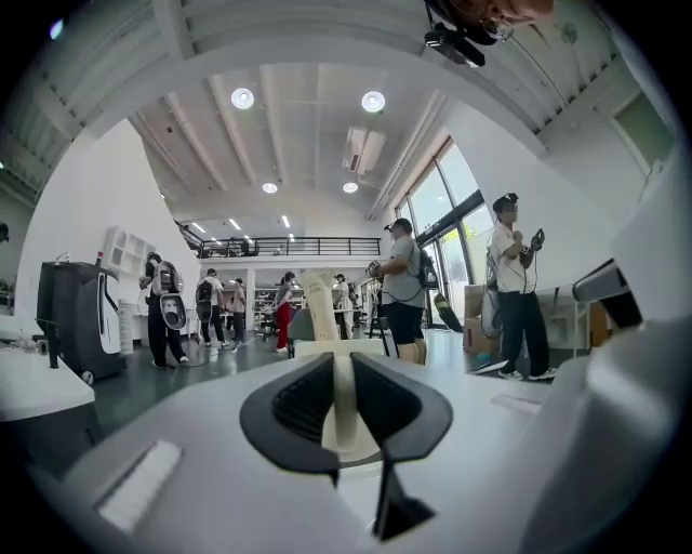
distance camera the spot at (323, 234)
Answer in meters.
7.03
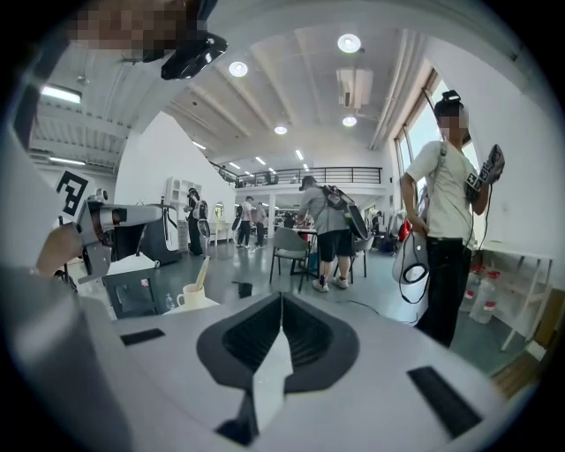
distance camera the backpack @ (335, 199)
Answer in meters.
1.44
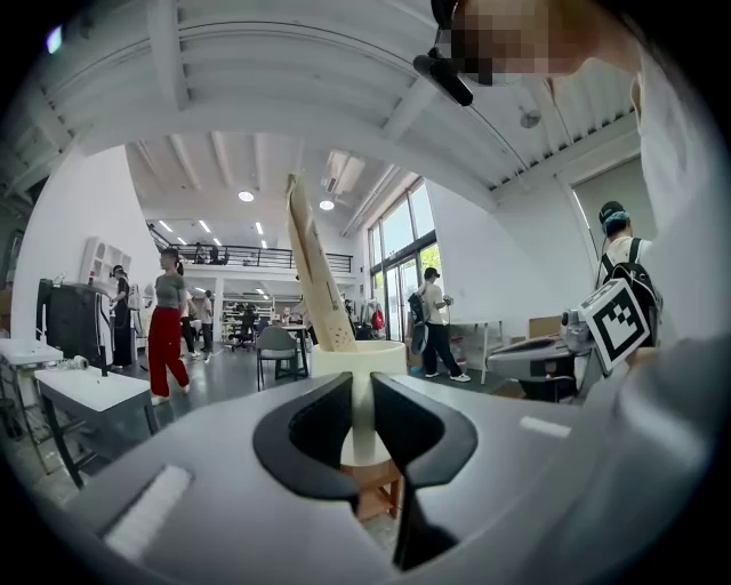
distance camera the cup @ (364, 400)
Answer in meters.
0.10
